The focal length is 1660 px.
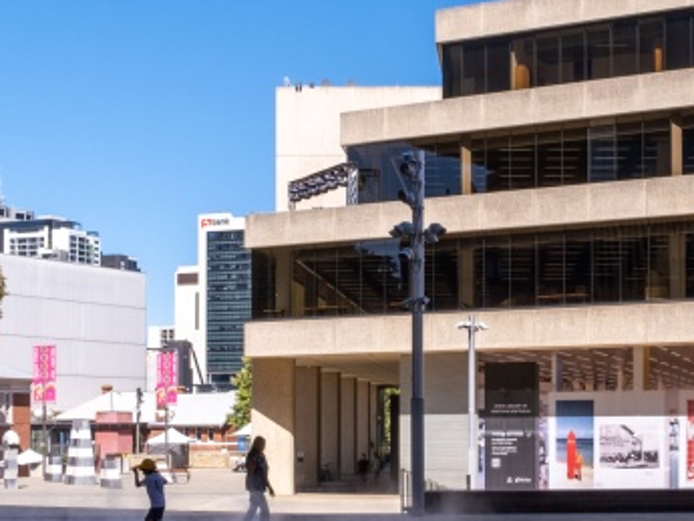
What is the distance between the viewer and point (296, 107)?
80005 mm

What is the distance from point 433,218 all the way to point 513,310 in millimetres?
3973

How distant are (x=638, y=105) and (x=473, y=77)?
21.7ft

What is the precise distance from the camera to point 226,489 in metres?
59.2

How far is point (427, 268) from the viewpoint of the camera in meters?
51.6

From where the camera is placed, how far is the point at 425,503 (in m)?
35.4

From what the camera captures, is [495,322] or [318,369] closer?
[495,322]

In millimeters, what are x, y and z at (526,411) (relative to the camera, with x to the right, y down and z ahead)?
(5429, 4575, 50263)

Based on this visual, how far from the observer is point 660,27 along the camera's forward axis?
49.4m

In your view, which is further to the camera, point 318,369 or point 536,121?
point 318,369

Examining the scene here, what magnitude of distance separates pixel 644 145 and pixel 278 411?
53.1ft

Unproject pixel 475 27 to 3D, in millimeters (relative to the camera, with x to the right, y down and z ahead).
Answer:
(4077, -7388, 52594)

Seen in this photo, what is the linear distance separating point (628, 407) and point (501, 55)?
11.9 metres

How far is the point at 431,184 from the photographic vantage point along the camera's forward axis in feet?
171

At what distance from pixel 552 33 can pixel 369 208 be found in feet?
25.8

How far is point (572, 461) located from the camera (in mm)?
49285

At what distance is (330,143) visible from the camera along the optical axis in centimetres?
7833

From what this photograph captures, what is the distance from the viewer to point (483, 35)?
172ft

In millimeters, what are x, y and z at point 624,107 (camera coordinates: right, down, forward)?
(8099, -4461, 48353)

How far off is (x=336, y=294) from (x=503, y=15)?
1033 centimetres
